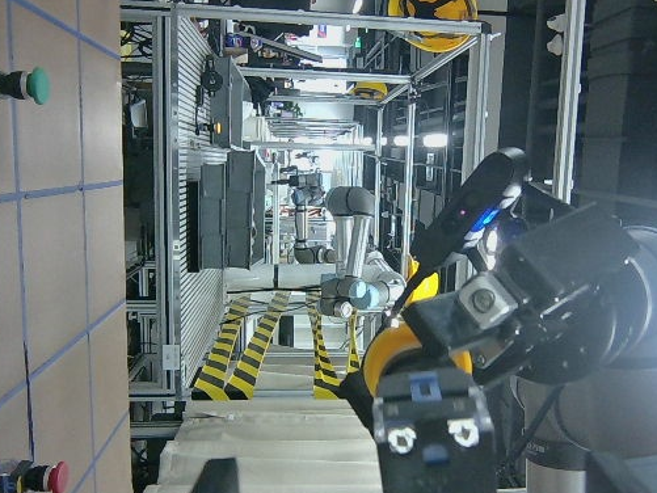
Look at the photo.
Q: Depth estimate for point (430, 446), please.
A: About 26.1 cm from the camera.
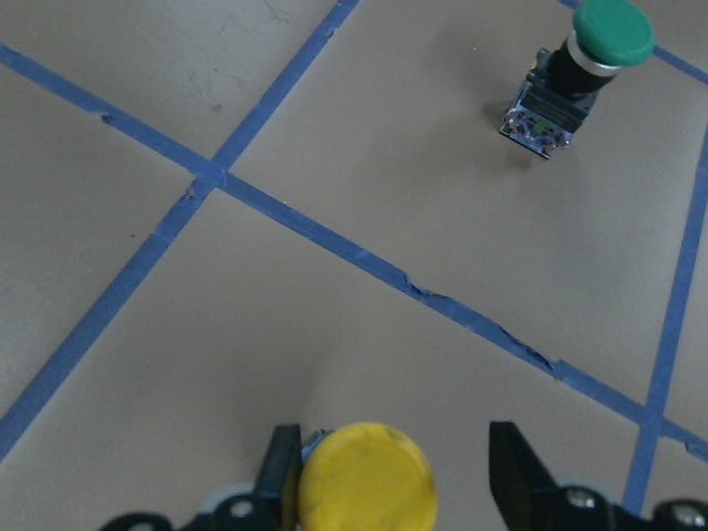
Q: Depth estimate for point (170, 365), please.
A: About 21.2 cm from the camera.
